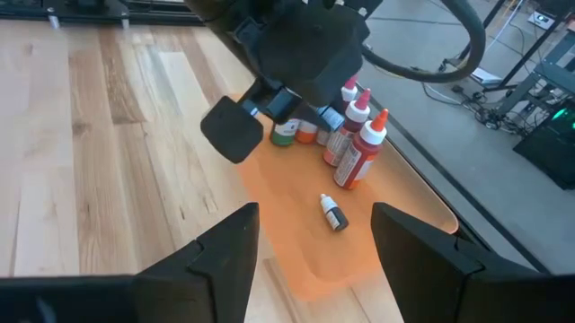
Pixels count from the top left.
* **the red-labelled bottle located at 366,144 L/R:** Right
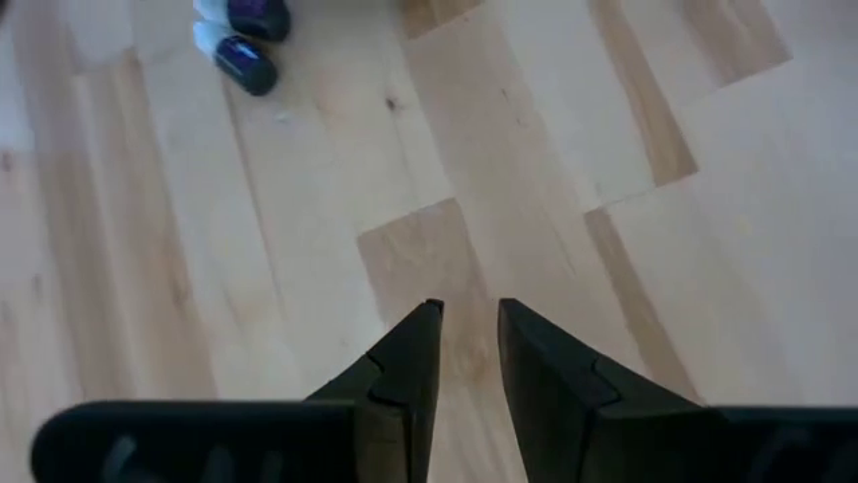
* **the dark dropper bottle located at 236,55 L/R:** Left
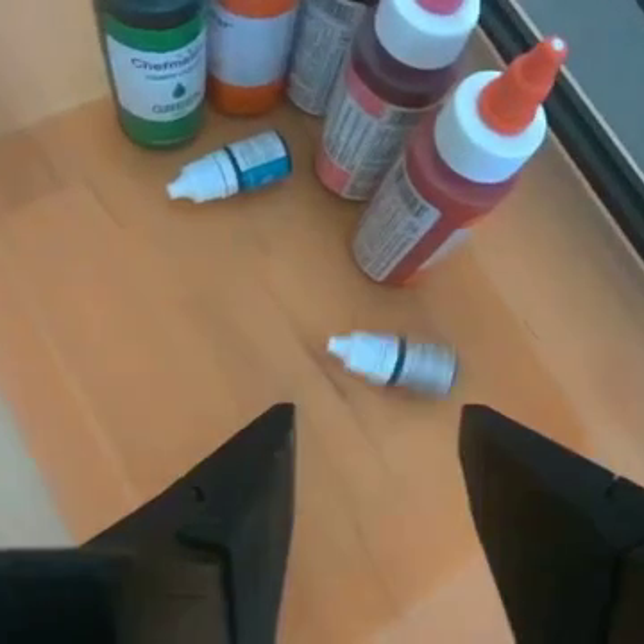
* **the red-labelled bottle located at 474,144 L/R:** Right
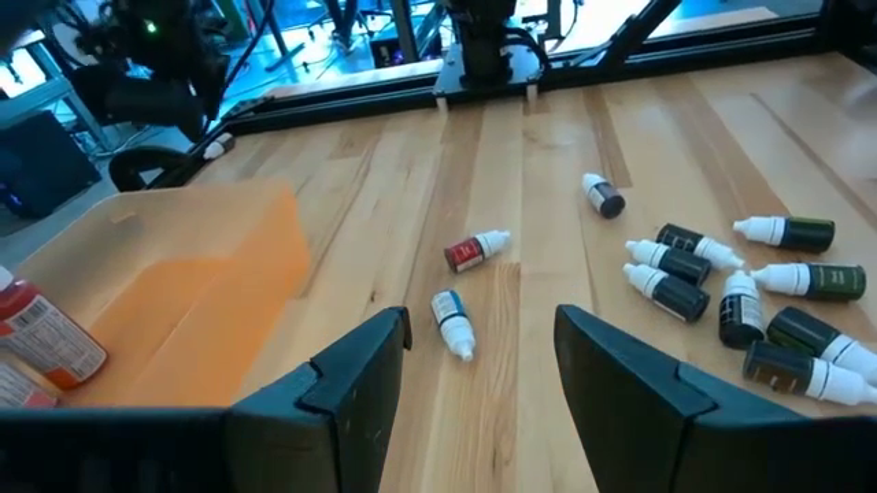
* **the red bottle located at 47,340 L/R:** Left
